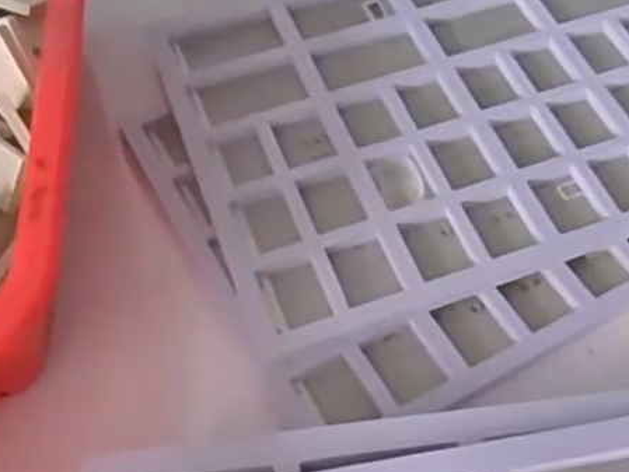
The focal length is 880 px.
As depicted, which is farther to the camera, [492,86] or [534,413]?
[492,86]

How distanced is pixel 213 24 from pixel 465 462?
17.75 inches

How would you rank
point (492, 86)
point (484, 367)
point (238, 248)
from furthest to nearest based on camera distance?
1. point (492, 86)
2. point (238, 248)
3. point (484, 367)

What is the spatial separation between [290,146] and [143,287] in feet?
0.489

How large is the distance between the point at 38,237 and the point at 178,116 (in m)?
0.222

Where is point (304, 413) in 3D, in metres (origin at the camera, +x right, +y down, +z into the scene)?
(-0.006, 0.114, 0.571)

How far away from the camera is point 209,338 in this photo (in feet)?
2.032

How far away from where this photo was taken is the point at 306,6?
763mm

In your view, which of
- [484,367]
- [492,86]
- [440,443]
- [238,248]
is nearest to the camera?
[440,443]

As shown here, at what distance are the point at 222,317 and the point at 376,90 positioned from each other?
0.220m

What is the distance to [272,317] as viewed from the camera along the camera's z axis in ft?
1.931

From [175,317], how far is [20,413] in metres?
0.114

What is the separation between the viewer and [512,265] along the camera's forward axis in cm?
60.1

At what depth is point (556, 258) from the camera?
1.976 ft

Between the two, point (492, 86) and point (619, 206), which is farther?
point (492, 86)

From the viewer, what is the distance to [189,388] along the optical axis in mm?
602

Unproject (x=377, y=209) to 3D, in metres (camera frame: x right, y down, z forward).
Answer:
(0.046, -0.019, 0.635)

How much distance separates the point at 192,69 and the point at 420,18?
0.634ft

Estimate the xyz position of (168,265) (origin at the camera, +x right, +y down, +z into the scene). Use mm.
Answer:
(-103, 21, 653)

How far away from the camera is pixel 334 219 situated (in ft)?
2.061

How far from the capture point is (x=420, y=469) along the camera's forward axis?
48.3 centimetres

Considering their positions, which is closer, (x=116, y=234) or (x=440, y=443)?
(x=440, y=443)

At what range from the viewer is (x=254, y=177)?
67.1cm
